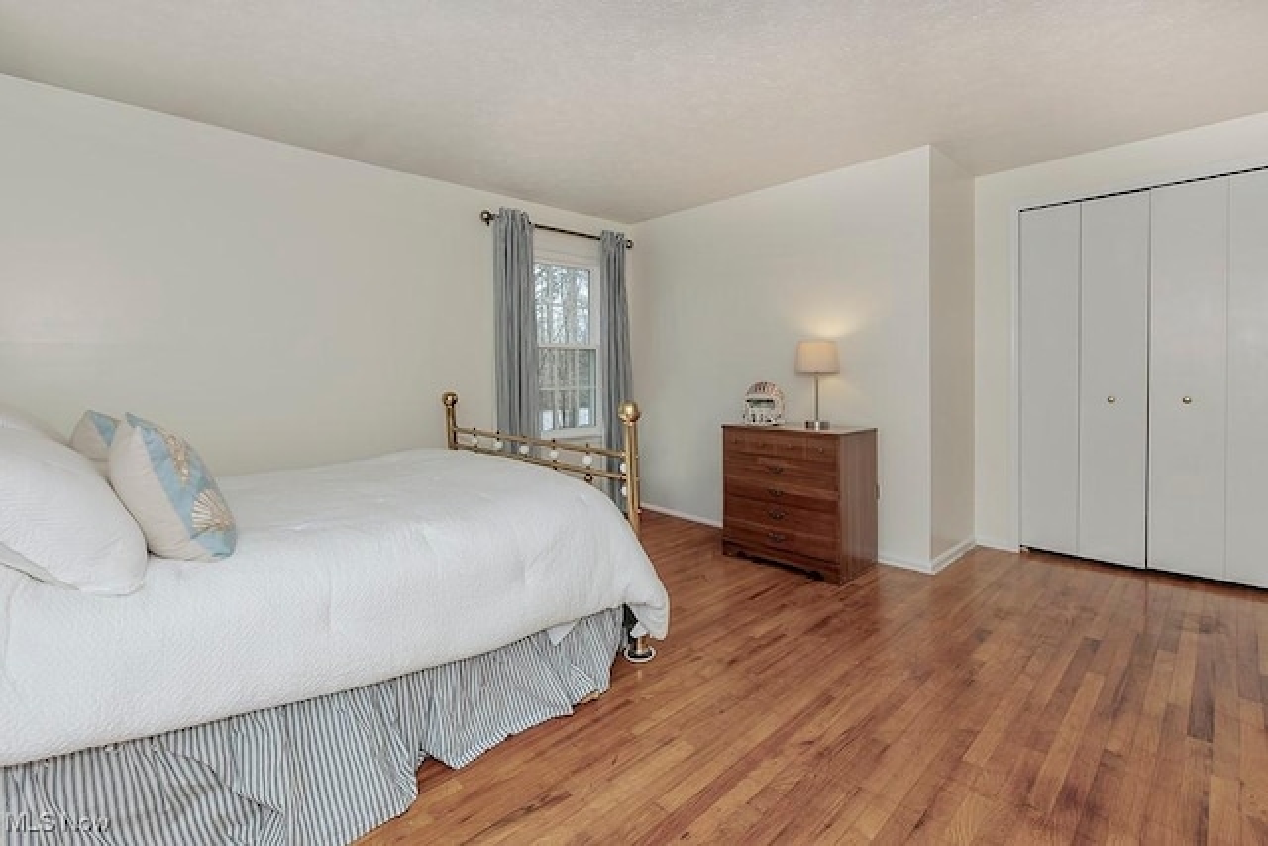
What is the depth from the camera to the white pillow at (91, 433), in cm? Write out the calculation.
Opposite edges: (106, 414), (91, 460)
True size parallel to the image plane ≈ 15.1 cm
Size in pixels = √((106 - 91)² + (460 - 414)²) = 48 px
Focal length ≈ 620 px
Distance from the camera = focal length · true size / size in pixels = 620 · 15.1 / 48 = 195.0 cm
